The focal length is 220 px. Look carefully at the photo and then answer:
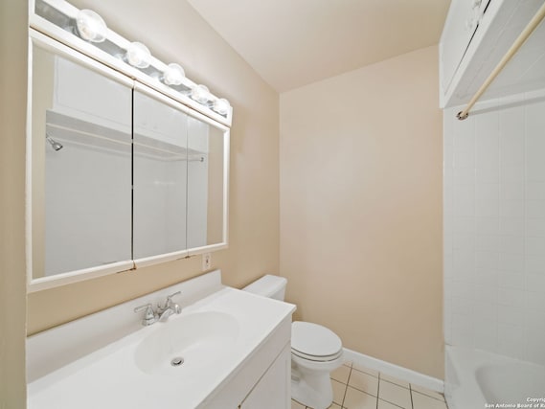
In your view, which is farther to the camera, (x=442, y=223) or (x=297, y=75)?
(x=297, y=75)

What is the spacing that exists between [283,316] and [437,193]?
1320 millimetres

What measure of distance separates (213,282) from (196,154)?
0.75m

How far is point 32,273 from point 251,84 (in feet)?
5.56

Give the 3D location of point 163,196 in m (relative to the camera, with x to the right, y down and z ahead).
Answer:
(-0.53, -0.04, 1.02)

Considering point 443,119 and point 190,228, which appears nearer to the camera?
point 190,228

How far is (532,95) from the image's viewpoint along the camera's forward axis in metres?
1.30

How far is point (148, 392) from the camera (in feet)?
1.93

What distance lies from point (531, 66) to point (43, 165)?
6.98ft

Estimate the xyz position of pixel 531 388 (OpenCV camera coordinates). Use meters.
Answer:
(1.39, 1.00, 1.26)

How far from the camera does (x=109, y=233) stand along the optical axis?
813mm

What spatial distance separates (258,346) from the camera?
0.81 meters

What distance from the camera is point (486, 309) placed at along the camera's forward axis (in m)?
1.42

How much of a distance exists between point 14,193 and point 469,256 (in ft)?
6.49

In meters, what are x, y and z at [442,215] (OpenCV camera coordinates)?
(1.13, 0.07, 1.52)

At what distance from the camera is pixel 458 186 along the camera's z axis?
1469mm

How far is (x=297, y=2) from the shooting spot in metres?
1.22

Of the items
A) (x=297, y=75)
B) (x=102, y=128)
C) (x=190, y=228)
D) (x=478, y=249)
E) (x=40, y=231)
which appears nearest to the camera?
(x=40, y=231)

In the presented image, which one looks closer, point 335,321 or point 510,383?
point 510,383

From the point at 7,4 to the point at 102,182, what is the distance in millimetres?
710

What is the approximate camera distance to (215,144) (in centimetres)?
132

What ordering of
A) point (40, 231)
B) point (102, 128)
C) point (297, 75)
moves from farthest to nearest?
point (297, 75) → point (102, 128) → point (40, 231)

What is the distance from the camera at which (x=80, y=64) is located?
2.35 ft
